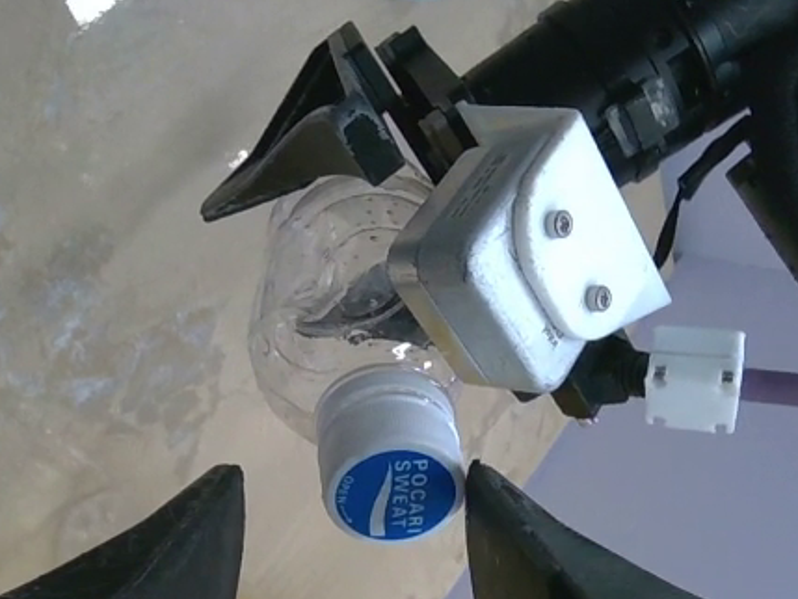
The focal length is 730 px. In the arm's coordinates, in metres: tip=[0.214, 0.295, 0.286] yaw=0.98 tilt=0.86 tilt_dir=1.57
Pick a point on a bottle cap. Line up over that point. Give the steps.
Bottle cap: pixel (391, 454)
Where the gripper would land: (352, 480)
Gap right in the image ≈ 0.004 m
Gap up in the image ≈ 0.007 m
Image right, in the arm's axes = (cos(yaw), sin(yaw)) = (cos(0.98), sin(0.98)) = (0.557, 0.830)
Image up, in the arm's axes = (-sin(yaw), cos(yaw)) = (-0.830, 0.557)
Move = gap right × image right + gap up × image up = 0.004 × (0.557, 0.830) + 0.007 × (-0.830, 0.557) = (-0.004, 0.007) m
New position = tip + move = (0.214, 0.295) + (-0.004, 0.007) = (0.210, 0.302) m
Distance to move = √((-0.004)² + 0.007²) = 0.008 m
Already lined up (within 0.02 m)? 0.008 < 0.02, so yes
